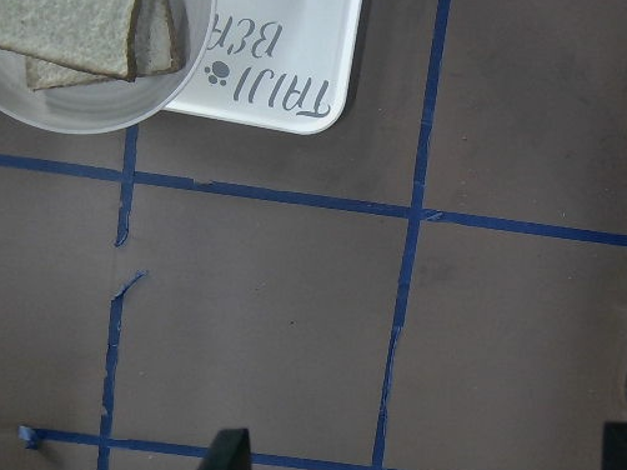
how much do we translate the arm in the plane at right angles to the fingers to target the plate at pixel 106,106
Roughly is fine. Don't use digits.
Left twenty centimetres, up twelve centimetres.
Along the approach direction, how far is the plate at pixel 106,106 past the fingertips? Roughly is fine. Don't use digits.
Twenty-four centimetres.
